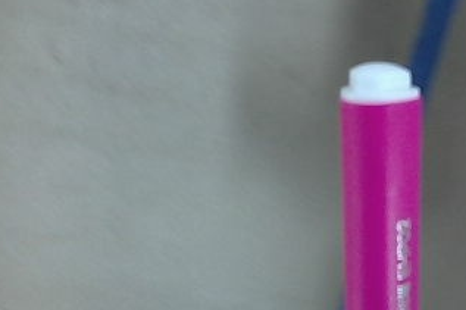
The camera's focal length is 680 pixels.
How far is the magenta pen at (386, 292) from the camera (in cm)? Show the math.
Real size ≈ 1.4 cm
Opposite edges: (347, 292), (418, 292)
Apparent size = 418 - 347 = 71 px
Depth = focal length * real size / apparent size = 680 * 1.4 / 71 = 13.4 cm
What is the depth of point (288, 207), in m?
0.240
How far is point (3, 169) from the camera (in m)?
0.231
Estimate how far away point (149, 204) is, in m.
0.238
